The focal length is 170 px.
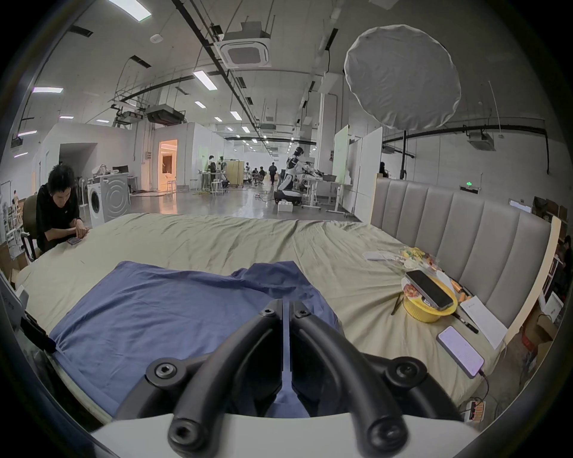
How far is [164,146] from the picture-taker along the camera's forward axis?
5.602 metres

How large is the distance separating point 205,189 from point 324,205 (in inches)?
172.73

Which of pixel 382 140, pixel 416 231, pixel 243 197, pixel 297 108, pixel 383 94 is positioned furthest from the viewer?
pixel 297 108

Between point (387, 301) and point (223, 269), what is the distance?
1.619 ft

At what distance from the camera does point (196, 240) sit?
675 millimetres

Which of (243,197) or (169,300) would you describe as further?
(243,197)

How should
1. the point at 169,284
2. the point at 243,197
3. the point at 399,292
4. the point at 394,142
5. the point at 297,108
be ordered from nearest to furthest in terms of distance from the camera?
1. the point at 169,284
2. the point at 399,292
3. the point at 243,197
4. the point at 297,108
5. the point at 394,142

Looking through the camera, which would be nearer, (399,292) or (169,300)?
(169,300)

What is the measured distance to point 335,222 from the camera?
3.654ft

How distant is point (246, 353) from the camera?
0.057 meters

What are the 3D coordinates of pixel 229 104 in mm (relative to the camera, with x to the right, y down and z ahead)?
(-2485, -5373, 5757)

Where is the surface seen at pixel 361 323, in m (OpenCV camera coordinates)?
(0.170, 0.214, 0.321)

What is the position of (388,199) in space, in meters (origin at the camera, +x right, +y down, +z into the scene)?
(0.640, -0.190, 0.931)

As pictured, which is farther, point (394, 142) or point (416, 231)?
point (394, 142)

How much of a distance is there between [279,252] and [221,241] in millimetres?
255

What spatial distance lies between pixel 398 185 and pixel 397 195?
60 mm

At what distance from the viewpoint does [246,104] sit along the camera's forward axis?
20.189 feet

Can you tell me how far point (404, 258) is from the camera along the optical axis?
0.609 m

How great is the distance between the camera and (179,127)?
5351mm

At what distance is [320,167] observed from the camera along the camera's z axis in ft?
18.287

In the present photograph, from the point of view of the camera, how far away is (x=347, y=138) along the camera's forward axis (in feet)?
11.046

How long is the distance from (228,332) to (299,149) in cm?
442.7

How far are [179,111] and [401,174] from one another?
8.098 meters
